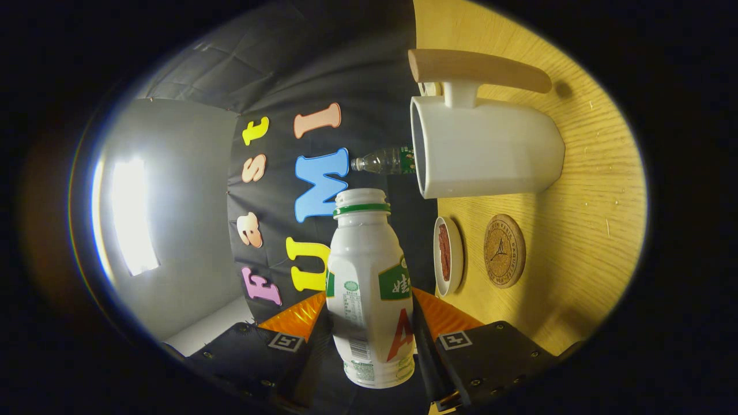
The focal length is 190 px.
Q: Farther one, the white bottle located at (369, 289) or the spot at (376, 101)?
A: It's the spot at (376, 101).
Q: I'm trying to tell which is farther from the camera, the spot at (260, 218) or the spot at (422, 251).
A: The spot at (260, 218) is deeper.
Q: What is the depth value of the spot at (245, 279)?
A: It's about 37.7in away.
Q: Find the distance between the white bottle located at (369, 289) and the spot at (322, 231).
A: The distance is about 30.4in.
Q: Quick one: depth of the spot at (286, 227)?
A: The camera is 34.0in from the spot at (286, 227).
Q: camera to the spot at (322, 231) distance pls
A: That's 32.5in.
